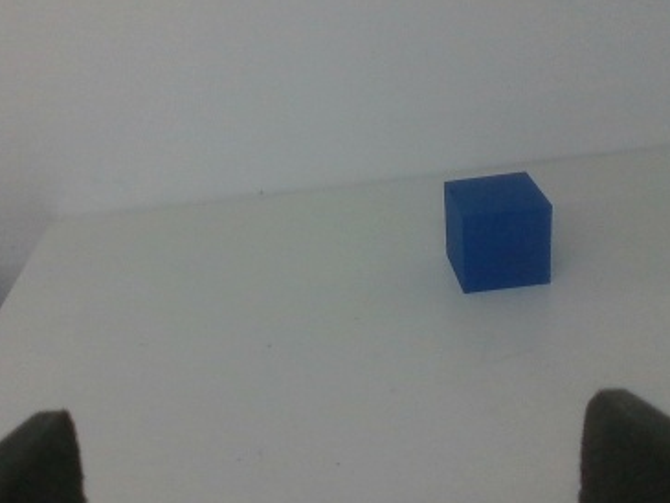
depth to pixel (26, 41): 59.9 centimetres
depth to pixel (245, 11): 59.3 centimetres
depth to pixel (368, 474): 36.8 centimetres
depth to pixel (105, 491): 37.8 centimetres
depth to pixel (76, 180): 65.0 centimetres
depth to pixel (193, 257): 58.4 centimetres
